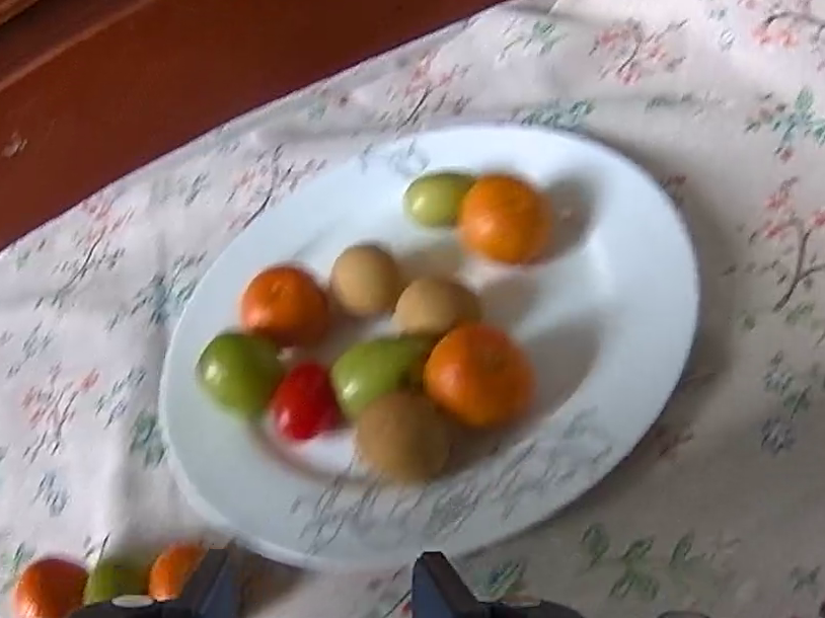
The orange at pixel (x=476, y=375) is roughly 1.3 inches across.
The orange at pixel (x=476, y=375) is at a depth of 8.6 inches.
Going straight from the orange at pixel (x=476, y=375) to the white plate at pixel (x=606, y=316) covers 2.2 inches.
The scene depth at the white plate at pixel (x=606, y=316) is 9.3 inches.
